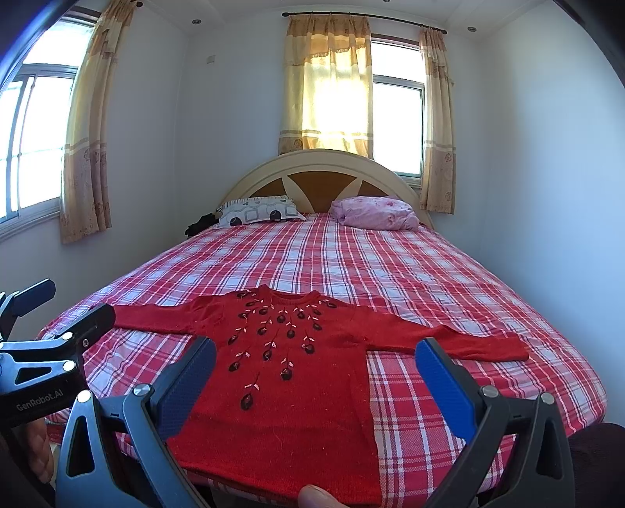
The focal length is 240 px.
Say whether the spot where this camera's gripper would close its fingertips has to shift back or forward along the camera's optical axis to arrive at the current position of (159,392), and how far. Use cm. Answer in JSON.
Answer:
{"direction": "back", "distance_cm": 6.7}

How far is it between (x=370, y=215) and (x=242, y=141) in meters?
1.32

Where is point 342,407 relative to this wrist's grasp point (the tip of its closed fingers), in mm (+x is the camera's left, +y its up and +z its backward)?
(-40, -169, -183)

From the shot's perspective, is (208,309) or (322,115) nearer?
(208,309)

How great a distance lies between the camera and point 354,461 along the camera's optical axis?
0.758ft

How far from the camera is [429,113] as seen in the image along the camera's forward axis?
61.19 inches

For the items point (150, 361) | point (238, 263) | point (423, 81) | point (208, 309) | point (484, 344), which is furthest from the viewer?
point (423, 81)

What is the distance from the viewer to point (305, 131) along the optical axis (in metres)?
1.76

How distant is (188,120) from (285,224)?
5.105 ft

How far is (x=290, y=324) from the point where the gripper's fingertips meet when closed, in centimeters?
42.2

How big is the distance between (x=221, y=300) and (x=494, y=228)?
88.51 inches

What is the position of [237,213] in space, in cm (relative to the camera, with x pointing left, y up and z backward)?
(52.2, 36.9, -153.0)

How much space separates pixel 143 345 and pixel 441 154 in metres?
2.20

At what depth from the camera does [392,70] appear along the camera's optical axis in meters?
1.54

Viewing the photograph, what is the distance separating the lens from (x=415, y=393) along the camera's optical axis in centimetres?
33.1

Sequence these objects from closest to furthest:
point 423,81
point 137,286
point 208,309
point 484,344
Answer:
point 484,344
point 208,309
point 137,286
point 423,81

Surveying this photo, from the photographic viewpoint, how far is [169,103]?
5.093ft

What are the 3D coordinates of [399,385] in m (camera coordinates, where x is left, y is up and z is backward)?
(-0.142, -0.195, -0.351)

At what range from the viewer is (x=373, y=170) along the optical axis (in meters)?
1.80

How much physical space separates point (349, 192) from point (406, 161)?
616 mm

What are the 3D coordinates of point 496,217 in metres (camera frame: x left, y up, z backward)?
(-1.650, 0.471, -1.690)

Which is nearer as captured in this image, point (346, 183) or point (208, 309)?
point (208, 309)

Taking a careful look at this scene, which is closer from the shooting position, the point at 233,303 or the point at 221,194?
the point at 233,303

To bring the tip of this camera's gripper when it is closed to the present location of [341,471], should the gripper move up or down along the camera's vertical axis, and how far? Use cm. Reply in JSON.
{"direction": "down", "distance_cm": 21.5}

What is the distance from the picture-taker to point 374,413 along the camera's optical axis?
30.4 centimetres

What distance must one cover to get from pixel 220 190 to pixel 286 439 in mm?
2162

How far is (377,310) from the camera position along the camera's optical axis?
1.991 ft
